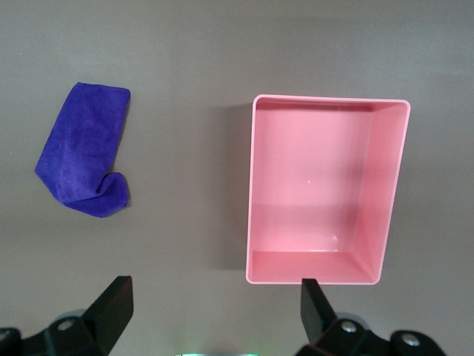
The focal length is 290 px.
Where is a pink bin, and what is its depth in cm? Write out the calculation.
Location: (326, 153)
Endpoints: (249, 188), (394, 194)
Span in pixels = sqrt((394 - 249)**2 + (194 - 188)**2) = 145 px
Real span ~ 25.2 cm
Depth = focal length * real span / span in pixels = 290 * 25.2 / 145 = 50.4 cm
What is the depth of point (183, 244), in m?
0.591
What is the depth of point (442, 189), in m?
0.571
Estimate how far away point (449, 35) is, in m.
0.501
